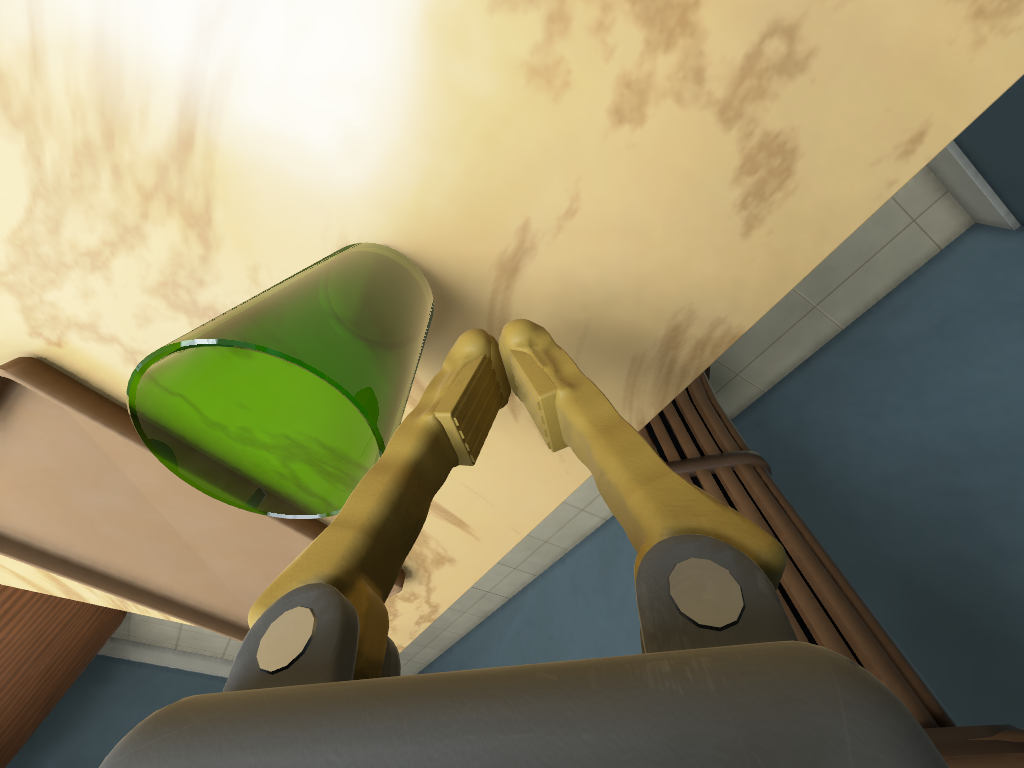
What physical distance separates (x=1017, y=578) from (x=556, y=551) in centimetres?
152.7

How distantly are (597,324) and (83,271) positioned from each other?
0.266 m

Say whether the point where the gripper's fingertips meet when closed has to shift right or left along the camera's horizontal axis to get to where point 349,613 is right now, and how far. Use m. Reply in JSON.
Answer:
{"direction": "left", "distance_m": 0.025}

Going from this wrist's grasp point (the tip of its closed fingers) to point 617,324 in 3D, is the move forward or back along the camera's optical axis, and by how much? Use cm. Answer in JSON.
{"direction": "forward", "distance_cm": 6.9}

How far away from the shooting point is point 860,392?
1095 mm

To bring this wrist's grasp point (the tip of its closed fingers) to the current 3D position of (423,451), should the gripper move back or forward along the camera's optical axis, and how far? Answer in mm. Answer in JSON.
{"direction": "back", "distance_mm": 40}

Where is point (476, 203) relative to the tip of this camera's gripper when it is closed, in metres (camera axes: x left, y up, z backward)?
(0.014, 0.073, -0.035)

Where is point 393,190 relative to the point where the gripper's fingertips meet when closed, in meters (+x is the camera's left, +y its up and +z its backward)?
(0.051, 0.077, -0.032)

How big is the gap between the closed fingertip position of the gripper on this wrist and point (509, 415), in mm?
110

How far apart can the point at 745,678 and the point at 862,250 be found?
59.04 inches

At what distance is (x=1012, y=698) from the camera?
669mm

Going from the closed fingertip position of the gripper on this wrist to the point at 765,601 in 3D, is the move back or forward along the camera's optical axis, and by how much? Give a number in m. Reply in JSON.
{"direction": "back", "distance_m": 0.087}

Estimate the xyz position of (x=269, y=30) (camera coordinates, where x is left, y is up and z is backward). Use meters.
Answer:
(0.090, 0.131, -0.137)

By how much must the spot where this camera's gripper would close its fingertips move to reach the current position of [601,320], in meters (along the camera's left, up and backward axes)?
(-0.051, 0.025, -0.068)

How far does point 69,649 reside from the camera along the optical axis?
6.508 feet

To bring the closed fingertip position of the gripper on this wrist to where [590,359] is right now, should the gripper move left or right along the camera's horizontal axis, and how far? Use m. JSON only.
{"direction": "right", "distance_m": 0.048}

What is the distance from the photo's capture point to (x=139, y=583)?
0.353 metres

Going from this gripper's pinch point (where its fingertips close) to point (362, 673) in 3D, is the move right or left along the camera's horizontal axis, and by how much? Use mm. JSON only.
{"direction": "left", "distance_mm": 23}

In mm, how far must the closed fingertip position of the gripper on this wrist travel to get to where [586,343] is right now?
89

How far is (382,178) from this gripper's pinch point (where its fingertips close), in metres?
0.102
